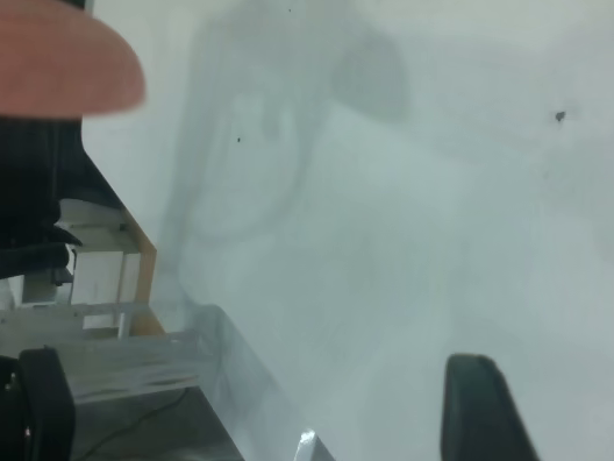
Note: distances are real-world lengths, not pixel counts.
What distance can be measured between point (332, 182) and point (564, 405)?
0.193 meters

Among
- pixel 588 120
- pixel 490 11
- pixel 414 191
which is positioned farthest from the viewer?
pixel 414 191

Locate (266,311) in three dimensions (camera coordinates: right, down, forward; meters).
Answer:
(-0.029, 0.058, 0.503)

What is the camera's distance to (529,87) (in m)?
0.304

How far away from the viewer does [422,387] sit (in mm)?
366

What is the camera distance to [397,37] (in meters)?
0.377

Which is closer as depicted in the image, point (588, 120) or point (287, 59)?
point (588, 120)

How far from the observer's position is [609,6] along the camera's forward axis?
0.272 meters

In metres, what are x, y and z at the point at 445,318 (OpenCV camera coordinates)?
(0.068, 0.043, 0.350)

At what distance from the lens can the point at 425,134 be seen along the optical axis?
1.181ft

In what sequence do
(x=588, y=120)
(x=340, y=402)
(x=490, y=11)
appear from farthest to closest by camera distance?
(x=340, y=402)
(x=490, y=11)
(x=588, y=120)

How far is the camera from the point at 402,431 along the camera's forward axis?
0.379 meters

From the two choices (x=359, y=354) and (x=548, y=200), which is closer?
(x=548, y=200)

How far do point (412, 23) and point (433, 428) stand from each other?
0.680 ft

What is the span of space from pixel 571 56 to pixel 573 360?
0.122 m

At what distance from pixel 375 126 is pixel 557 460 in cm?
19.3

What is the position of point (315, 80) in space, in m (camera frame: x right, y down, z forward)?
(0.005, -0.094, 0.443)

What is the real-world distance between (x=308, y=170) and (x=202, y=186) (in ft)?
0.539

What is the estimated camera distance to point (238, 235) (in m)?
0.538

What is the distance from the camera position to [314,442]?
0.453 metres

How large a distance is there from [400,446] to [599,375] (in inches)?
5.28

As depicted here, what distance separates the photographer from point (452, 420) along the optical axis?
105 mm

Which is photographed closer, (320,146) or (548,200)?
(548,200)
